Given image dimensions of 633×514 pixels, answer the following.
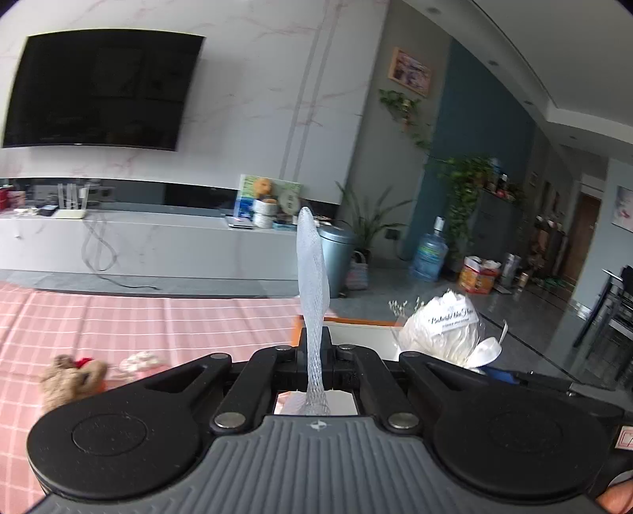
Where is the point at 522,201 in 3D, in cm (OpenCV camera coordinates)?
(241.7, -74.2, 280.2)

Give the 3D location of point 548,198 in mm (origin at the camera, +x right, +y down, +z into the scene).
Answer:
(3817, -1085, 3665)

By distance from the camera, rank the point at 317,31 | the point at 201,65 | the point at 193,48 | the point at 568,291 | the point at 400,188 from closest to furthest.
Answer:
the point at 193,48 < the point at 201,65 < the point at 317,31 < the point at 400,188 < the point at 568,291

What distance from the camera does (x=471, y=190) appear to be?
2.391m

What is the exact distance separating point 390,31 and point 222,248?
6.788 ft

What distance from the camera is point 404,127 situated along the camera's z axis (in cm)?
211.1

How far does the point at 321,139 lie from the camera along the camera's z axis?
6.110 ft

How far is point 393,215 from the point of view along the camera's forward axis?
7.912ft

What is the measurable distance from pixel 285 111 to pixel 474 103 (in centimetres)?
200.1

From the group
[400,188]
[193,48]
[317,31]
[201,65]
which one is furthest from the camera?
[400,188]

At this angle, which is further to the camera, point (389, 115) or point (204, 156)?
point (389, 115)

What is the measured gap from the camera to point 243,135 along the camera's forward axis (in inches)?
64.15

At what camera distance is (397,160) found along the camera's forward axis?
2.206 metres

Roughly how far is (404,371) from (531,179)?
4.605 metres

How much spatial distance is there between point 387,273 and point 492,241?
1324 mm

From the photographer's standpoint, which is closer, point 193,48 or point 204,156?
point 193,48

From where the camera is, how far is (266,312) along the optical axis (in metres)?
0.642

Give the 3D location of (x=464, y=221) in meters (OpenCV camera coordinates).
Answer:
(1.369, -0.395, 2.487)

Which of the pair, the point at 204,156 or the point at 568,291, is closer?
the point at 204,156

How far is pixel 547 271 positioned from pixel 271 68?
4959mm

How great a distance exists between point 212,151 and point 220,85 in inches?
16.44

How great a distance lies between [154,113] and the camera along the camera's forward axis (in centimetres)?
125.6

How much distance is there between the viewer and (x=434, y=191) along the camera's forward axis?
2.491 metres
